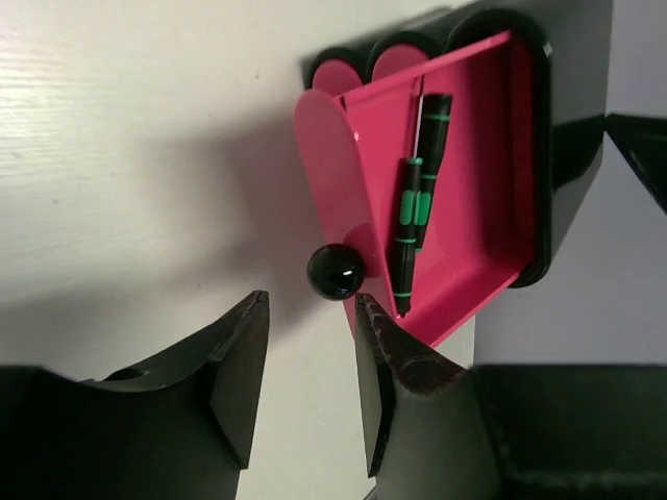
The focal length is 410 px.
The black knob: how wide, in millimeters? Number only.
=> 30
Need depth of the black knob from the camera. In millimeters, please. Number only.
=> 211
